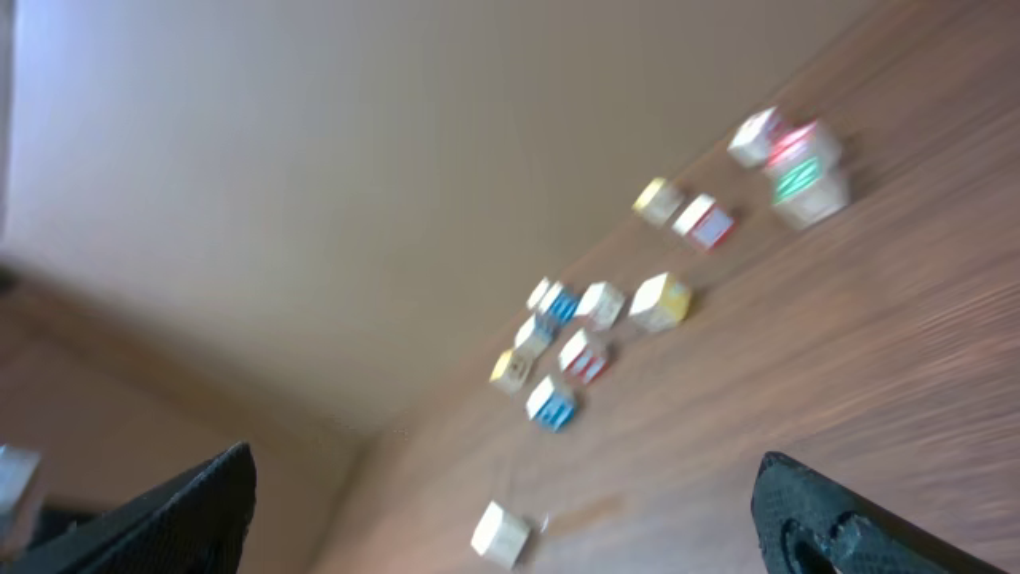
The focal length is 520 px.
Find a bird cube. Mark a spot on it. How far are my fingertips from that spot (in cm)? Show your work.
Where the fingertips would meet: pixel (504, 475), depth ≈ 9.5 cm
Bird cube: pixel (501, 531), depth ≈ 40.5 cm
Ahead = object depth - fingertip depth = 40.5 - 9.5 = 31.0 cm
Right of the fingertips ≈ -0.3 cm
Down from the fingertips ≈ 15.8 cm
Distance = sqrt(ahead^2 + right^2 + down^2) = sqrt(31.0^2 + (-0.3)^2 + 15.8^2) = 34.8 cm
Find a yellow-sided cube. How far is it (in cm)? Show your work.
Location: (507, 380)
Edges: (503, 389), (518, 354)
Span in the image = sqrt((518 - 503)^2 + (389 - 354)^2) = 38 px
Physical span ≈ 4.6 cm
Distance = focal length * physical span / span in the image = 520 * 4.6 / 38 = 62.9 cm
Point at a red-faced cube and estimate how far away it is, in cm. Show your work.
Location: (585, 351)
Edges: (565, 344), (605, 371)
Span in the image = sqrt((605 - 565)^2 + (371 - 344)^2) = 48 px
Physical span ≈ 4.3 cm
Distance = focal length * physical span / span in the image = 520 * 4.3 / 48 = 46.6 cm
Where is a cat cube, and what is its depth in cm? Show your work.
Location: (550, 405)
Edges: (539, 423), (565, 384)
Span in the image = sqrt((565 - 539)^2 + (423 - 384)^2) = 47 px
Physical span ≈ 4.2 cm
Distance = focal length * physical span / span in the image = 520 * 4.2 / 47 = 46.5 cm
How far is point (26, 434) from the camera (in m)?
0.827
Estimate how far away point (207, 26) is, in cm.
59.0
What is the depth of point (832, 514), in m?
0.073
